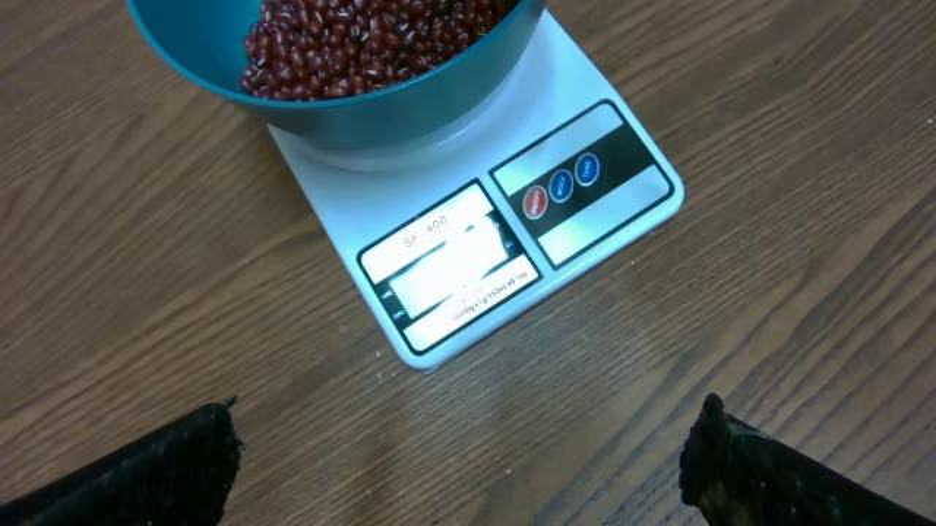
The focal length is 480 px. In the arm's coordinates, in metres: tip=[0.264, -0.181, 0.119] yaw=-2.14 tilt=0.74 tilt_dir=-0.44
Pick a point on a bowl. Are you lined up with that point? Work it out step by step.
Bowl: at (397, 108)
Where the gripper would land, going straight down: (499, 414)
Offset right in the image ≈ -0.029 m
Offset up in the image ≈ 0.100 m
Image right, in the arm's axes = (cos(yaw), sin(yaw)) = (cos(-2.14), sin(-2.14)) = (-0.539, -0.842)
Image up, in the arm's axes = (-sin(yaw), cos(yaw)) = (0.842, -0.539)
Move = offset right × image right + offset up × image up = -0.029 × (-0.539, -0.842) + 0.100 × (0.842, -0.539) = (0.100, -0.029) m
Target = tip + move = (0.264, -0.181) + (0.100, -0.029) = (0.364, -0.210) m
Distance to move = √(0.100² + (-0.029)²) = 0.104 m
Lined up (within 0.02 m)? 0.104 ≥ 0.02, so no
